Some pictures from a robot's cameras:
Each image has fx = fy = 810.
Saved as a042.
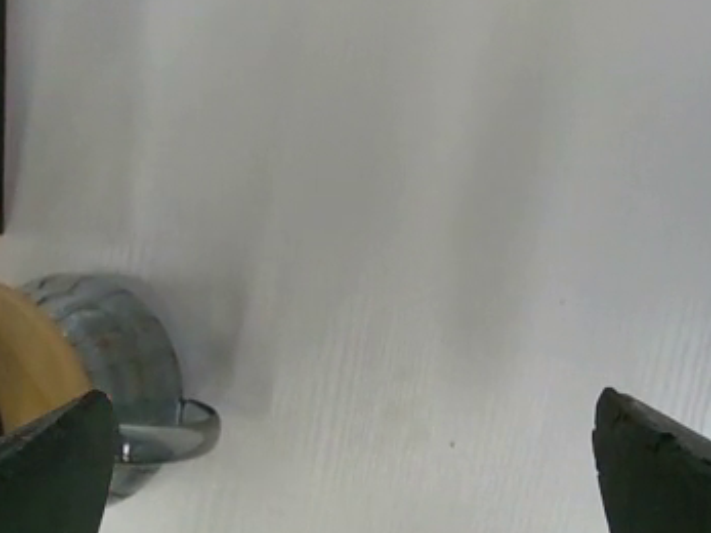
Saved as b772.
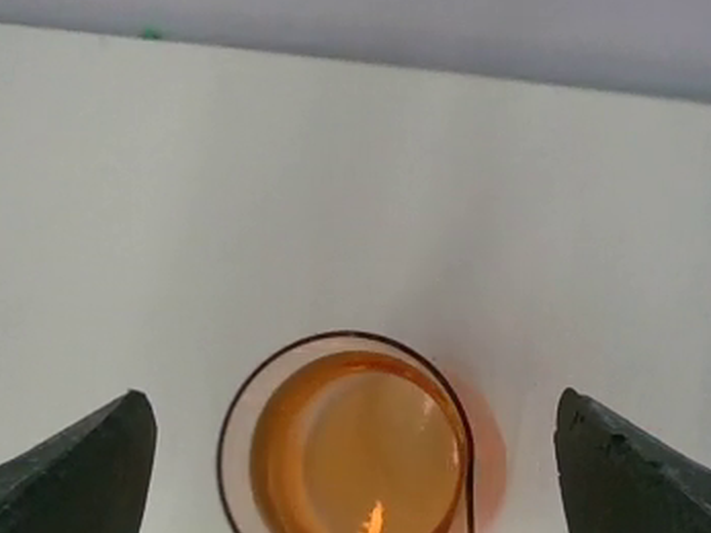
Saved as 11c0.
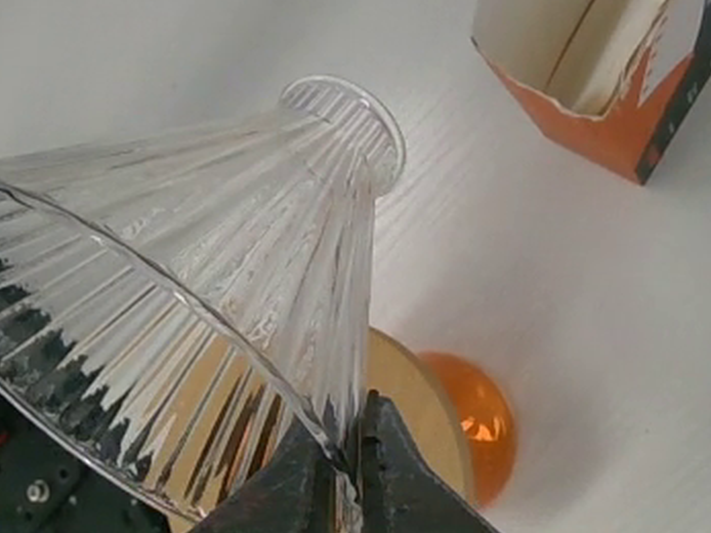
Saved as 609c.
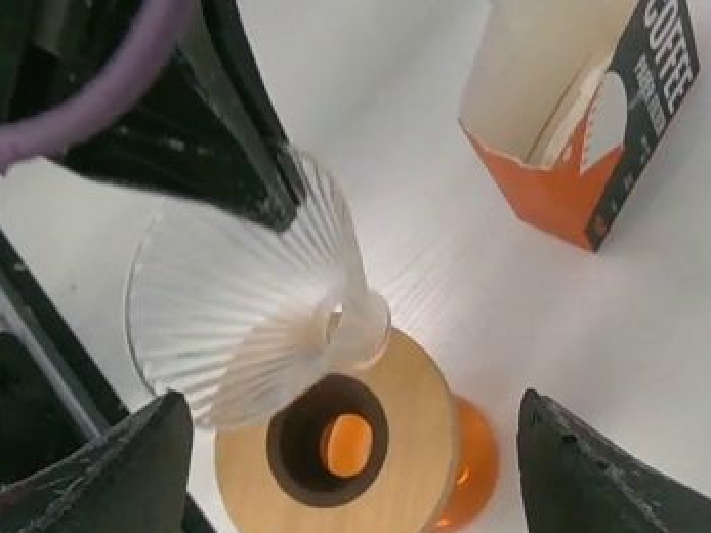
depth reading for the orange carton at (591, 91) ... 15.2 in
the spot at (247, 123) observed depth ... 10.0 in
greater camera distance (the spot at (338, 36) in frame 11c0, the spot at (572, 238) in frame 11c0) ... The spot at (338, 36) in frame 11c0
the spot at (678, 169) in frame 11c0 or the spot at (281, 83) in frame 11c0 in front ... The spot at (678, 169) in frame 11c0
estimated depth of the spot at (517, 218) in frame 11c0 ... 15.6 in
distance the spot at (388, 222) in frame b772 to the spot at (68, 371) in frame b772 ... 6.4 in
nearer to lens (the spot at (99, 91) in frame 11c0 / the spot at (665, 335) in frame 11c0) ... The spot at (665, 335) in frame 11c0
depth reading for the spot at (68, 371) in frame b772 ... 14.7 in
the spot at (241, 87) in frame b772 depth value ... 15.6 in
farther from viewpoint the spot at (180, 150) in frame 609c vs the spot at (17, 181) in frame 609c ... The spot at (17, 181) in frame 609c
